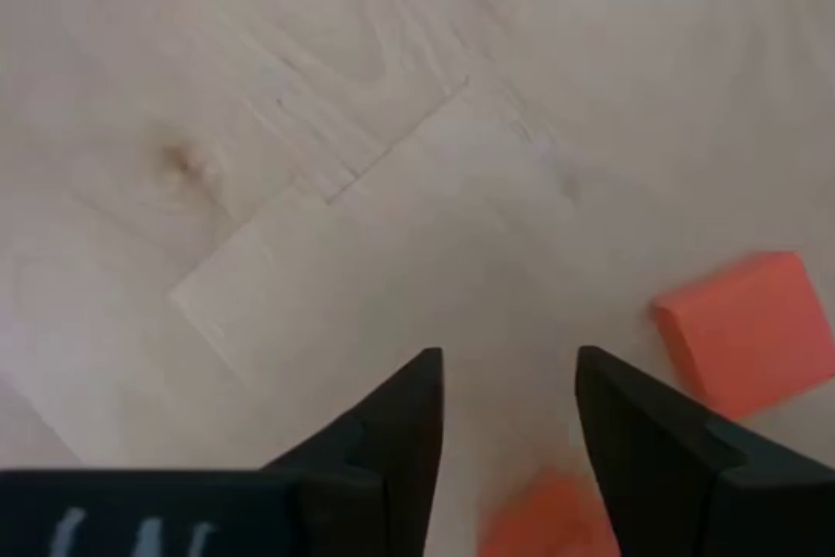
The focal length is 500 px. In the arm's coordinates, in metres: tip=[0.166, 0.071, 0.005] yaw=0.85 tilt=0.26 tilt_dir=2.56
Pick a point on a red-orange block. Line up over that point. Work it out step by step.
Red-orange block: at (551, 519)
Where the gripper would land: (504, 350)
Gap right in the picture ≈ 0.012 m
Gap up in the picture ≈ -0.044 m
Picture right, in the arm's axes = (cos(yaw), sin(yaw)) = (cos(0.85), sin(0.85)) = (0.660, 0.751)
Picture up, in the arm's axes = (-sin(yaw), cos(yaw)) = (-0.751, 0.660)
Move = gap right × picture right + gap up × picture up = 0.012 × (0.660, 0.751) + (-0.044) × (-0.751, 0.660) = (0.041, -0.020) m
New position = tip + move = (0.166, 0.071) + (0.041, -0.020) = (0.207, 0.051) m
Length of the move = √(0.041² + (-0.020)²) = 0.046 m
Lined up to begin with (within 0.02 m)? 0.046 ≥ 0.02, so no
